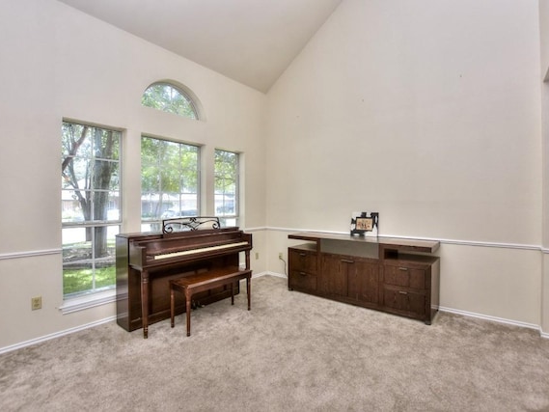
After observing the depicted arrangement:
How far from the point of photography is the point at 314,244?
4.02m

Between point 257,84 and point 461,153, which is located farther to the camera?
point 257,84

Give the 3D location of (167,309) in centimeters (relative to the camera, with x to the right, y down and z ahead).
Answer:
(-112, 109, 303)

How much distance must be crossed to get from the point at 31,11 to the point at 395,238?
4.18 metres

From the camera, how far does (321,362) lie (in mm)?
2146

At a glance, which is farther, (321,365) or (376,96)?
(376,96)

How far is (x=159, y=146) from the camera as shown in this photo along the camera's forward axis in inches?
138

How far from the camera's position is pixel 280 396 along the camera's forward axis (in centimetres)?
180

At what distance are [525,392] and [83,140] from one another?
13.6 ft

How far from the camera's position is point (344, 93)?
3.81 metres

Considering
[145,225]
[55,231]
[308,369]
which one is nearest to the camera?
[308,369]

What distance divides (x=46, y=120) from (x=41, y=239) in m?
1.06

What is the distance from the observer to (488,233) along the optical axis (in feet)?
9.24

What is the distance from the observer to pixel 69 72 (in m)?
2.72

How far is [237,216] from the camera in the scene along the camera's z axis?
14.6ft

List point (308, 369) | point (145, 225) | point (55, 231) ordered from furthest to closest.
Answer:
1. point (145, 225)
2. point (55, 231)
3. point (308, 369)

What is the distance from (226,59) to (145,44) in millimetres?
1022

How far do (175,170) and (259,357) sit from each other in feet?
7.99

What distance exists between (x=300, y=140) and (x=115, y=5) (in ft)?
8.61

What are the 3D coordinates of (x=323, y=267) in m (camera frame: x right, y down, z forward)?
(0.63, 0.78, 3.55)

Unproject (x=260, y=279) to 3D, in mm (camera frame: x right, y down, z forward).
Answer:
(-206, 1155, 4474)

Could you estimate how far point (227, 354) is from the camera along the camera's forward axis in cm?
229
